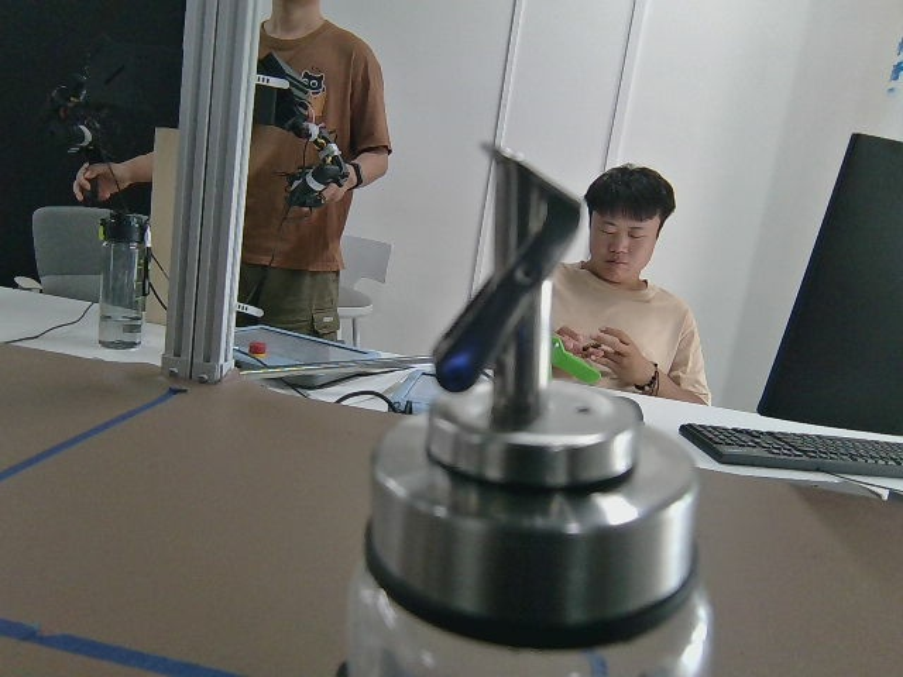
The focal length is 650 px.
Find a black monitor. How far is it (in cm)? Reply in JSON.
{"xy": [835, 374], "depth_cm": 73.3}
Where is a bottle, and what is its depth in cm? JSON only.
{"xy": [123, 232], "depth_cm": 110.6}
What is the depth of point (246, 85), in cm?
62.1
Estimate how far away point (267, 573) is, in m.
0.374
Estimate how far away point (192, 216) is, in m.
0.644
